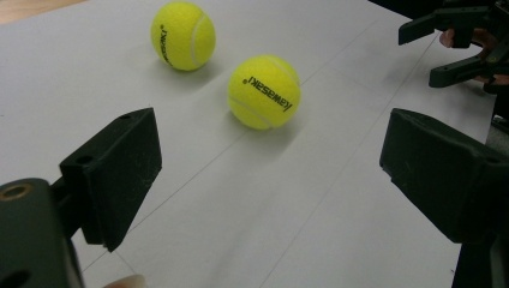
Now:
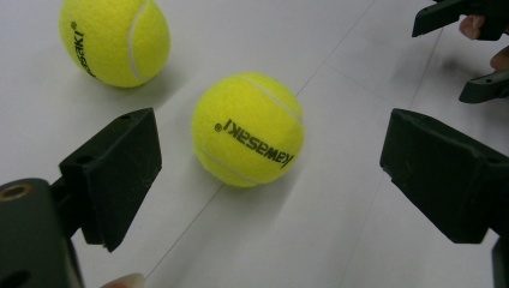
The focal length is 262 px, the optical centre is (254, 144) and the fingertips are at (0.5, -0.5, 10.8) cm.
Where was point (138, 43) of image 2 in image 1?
[198, 39]
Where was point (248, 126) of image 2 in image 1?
[263, 80]
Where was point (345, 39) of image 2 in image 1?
[346, 49]
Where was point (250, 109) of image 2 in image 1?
[264, 70]
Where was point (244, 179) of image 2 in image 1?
[259, 117]
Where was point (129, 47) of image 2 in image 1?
[192, 40]
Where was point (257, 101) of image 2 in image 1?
[269, 66]
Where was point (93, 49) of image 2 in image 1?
[171, 41]
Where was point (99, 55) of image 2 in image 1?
[174, 45]
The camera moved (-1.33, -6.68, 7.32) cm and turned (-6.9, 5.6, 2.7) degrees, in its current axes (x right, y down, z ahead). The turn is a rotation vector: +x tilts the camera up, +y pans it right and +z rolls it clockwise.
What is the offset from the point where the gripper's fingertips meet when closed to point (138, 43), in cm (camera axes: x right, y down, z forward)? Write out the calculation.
Match in image 1: (198, 39)
Lens distortion: small
With the camera's turn undone = (198, 39) rotated by (6.9, -5.6, -2.7) degrees = (160, 0)
Parallax in y = 0 − 43 = -43 px
Pixels from centre = 0 − 144 = -144 px
Depth = (focal length × move down − pixels from centre × move ahead) / parallax = (262 × (-6.68) − (-144) × 7.32) / (-43) = (-1750.16 − (-1054.08)) / (-43) = -696.08 / (-43) = 16.2 cm
Right of the camera = (x − centre x) × depth / focal length = (138 − 254) × 16.2 / 262 = -7.2 cm
Down from the camera = (y − centre y) × depth / focal length = (43 − 144) × 16.2 / 262 = -6.2 cm
From the fingertips = (right, down, depth) − fingertips = (-7.2, -6.2, 16.2) − (0.5, -0.5, 10.8) = (-7.7, -5.7, 5.4) cm
Between the fingers? no
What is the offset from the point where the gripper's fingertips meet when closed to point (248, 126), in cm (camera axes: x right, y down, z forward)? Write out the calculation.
Match in image 1: (263, 80)
Lens distortion: small
With the camera's turn undone = (263, 80) rotated by (6.9, -5.6, -2.7) degrees = (233, 45)
Parallax in y = 45 − 126 = -81 px
Pixels from centre = 45 − 144 = -99 px
Depth = (focal length × move down − pixels from centre × move ahead) / parallax = (262 × (-6.68) − (-99) × 7.32) / (-81) = (-1750.16 − (-724.68)) / (-81) = -1025.48 / (-81) = 12.7 cm
Right of the camera = (x − centre x) × depth / focal length = (248 − 254) × 12.7 / 262 = -0.3 cm
Down from the camera = (y − centre y) × depth / focal length = (126 − 144) × 12.7 / 262 = -0.9 cm
From the fingertips = (right, down, depth) − fingertips = (-0.3, -0.9, 12.7) − (0.5, -0.5, 10.8) = (-0.8, -0.4, 1.9) cm
Between the fingers? no
